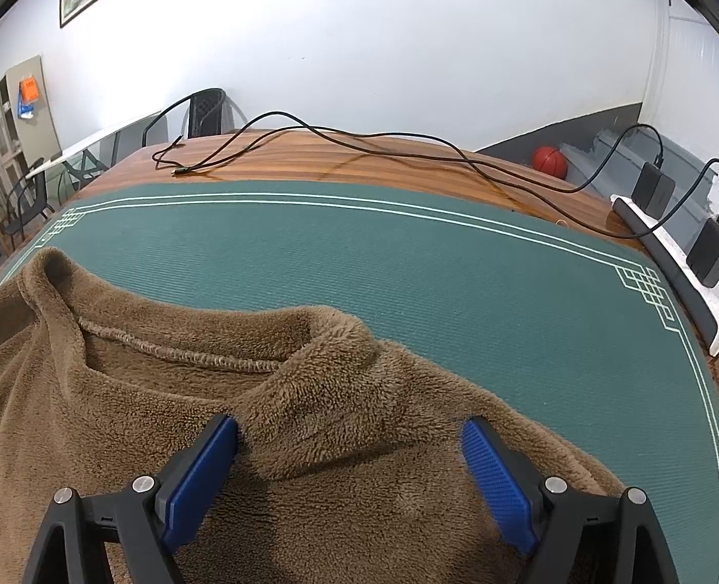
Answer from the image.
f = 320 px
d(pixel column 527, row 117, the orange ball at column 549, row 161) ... 28 centimeters
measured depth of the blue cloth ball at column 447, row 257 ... not in this picture
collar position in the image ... column 325, row 330
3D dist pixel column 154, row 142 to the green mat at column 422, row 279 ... 223 centimeters
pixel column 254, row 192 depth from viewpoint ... 27 centimeters
